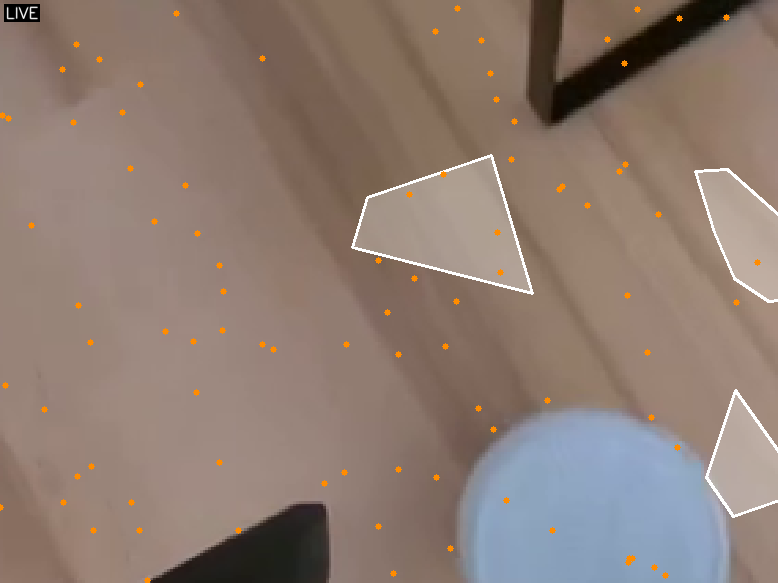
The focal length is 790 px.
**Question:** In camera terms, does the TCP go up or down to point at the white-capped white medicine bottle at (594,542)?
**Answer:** down

